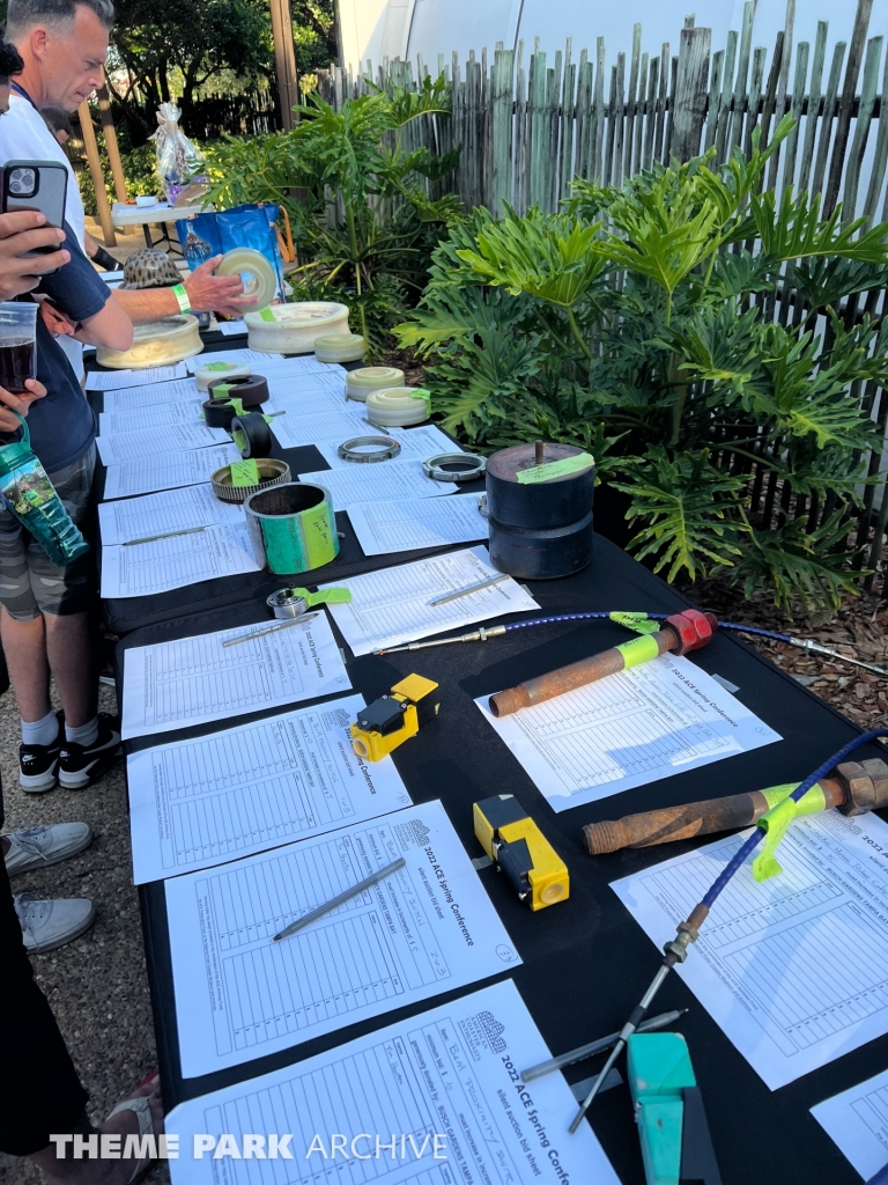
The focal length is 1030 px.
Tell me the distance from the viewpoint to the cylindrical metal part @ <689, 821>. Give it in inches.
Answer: 36.1 inches.
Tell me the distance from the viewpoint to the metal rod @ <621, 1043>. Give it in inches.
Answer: 29.9 inches.
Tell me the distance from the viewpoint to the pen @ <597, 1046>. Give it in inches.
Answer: 30.2 inches.
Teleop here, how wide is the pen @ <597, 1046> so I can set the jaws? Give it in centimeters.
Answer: 1.0 centimeters.
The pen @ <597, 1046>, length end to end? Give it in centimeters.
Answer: 13.3 centimeters.
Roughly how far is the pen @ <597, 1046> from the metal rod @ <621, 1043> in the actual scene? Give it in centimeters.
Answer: 1.9 centimeters.
